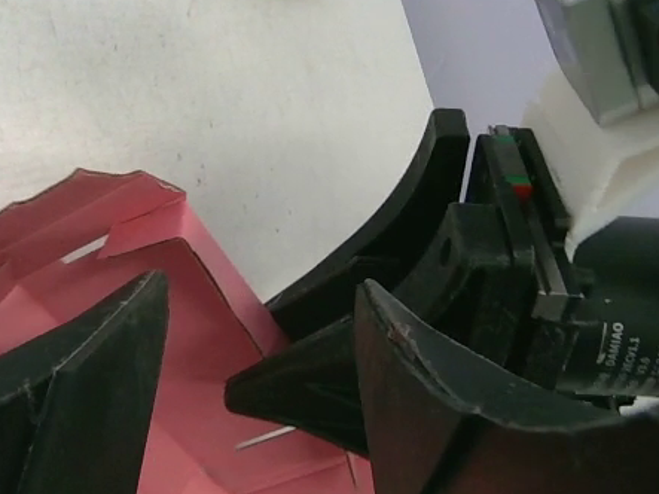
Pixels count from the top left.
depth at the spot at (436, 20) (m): 0.705
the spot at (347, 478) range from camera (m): 0.266
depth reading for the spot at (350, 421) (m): 0.199
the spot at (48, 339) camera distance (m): 0.095
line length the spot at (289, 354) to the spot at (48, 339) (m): 0.109
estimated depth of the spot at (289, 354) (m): 0.196
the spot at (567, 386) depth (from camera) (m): 0.173
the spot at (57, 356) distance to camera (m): 0.088
